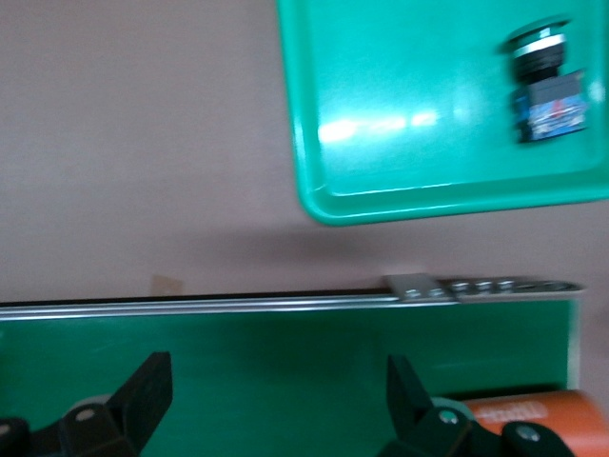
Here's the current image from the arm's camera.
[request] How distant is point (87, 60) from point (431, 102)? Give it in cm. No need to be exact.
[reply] 28 cm
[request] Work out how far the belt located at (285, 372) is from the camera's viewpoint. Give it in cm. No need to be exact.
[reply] 25 cm
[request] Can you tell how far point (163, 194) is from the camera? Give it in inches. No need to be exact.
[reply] 12 in
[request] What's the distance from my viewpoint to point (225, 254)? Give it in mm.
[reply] 314 mm
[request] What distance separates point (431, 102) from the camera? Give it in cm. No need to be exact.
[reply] 28 cm
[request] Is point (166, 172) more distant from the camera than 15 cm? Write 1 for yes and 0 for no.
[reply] 1
